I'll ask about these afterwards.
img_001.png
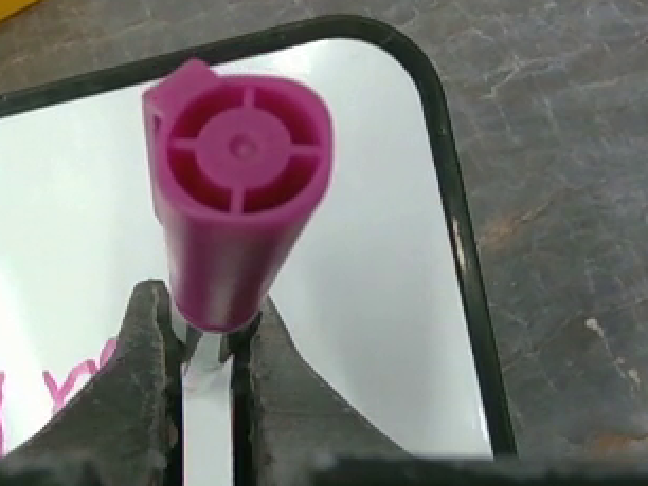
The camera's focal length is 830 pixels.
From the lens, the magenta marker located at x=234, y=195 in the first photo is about 6.3cm away.
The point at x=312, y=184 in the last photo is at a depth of 6.3cm.
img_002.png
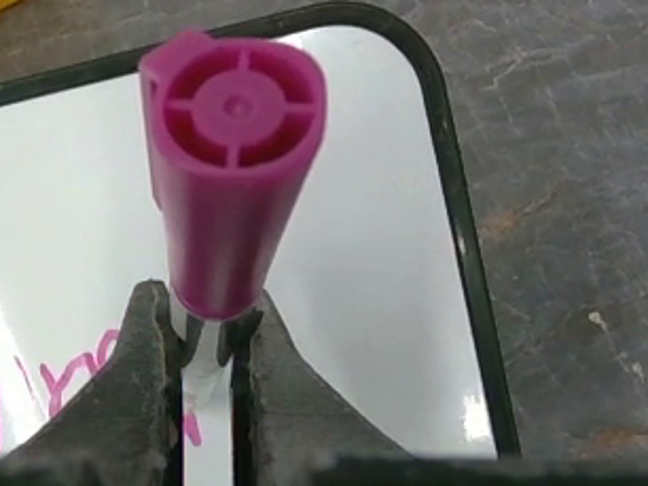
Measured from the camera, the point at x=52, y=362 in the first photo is 21.1cm away.
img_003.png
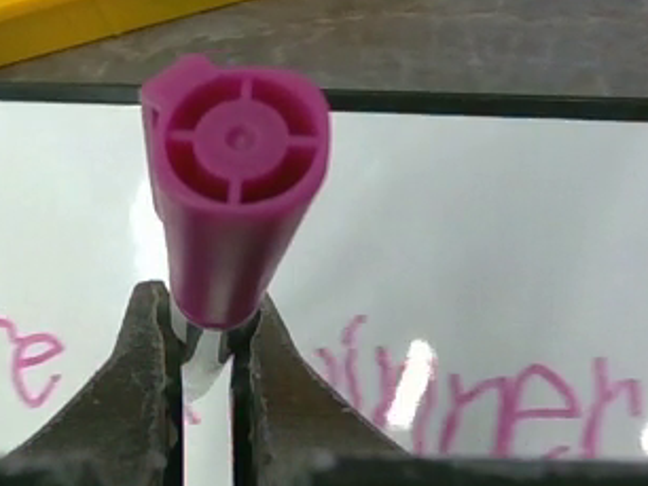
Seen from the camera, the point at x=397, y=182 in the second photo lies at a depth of 19.9cm.
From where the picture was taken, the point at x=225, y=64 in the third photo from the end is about 19.9cm away.
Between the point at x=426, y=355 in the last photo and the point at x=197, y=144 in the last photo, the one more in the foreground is the point at x=197, y=144 in the last photo.
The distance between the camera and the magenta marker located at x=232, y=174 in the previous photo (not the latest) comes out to 6.2cm.
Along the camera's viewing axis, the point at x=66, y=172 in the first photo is 20.3cm out.
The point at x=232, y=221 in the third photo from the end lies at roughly 6.4cm from the camera.
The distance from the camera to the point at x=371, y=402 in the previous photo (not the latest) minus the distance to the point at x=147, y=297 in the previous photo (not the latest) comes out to 6.8cm.
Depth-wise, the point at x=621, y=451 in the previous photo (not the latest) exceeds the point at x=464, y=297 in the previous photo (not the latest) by 13.6cm.
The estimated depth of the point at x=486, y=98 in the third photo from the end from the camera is 41.3cm.
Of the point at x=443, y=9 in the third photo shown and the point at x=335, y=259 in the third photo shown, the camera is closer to the point at x=335, y=259 in the third photo shown.
